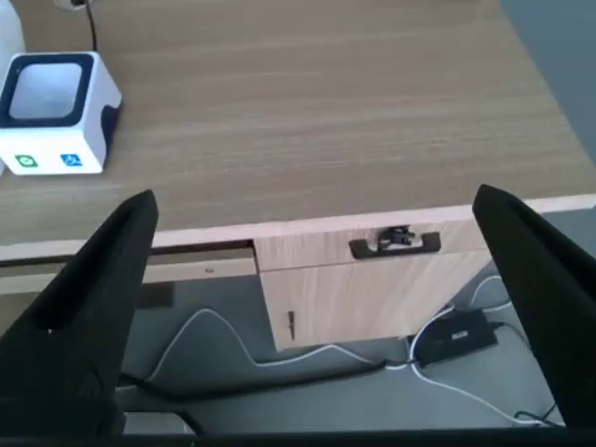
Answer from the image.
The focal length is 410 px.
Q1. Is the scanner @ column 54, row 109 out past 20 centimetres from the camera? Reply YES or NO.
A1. YES

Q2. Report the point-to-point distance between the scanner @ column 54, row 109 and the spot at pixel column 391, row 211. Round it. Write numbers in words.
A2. Thirty-five centimetres

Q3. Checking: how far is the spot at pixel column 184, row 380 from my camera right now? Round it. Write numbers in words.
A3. Ninety-seven centimetres

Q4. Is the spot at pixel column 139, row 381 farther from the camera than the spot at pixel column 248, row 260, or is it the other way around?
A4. The spot at pixel column 139, row 381

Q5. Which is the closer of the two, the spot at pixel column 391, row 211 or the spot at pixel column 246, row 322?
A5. The spot at pixel column 391, row 211

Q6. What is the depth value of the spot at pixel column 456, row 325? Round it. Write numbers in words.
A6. One hundred nine centimetres

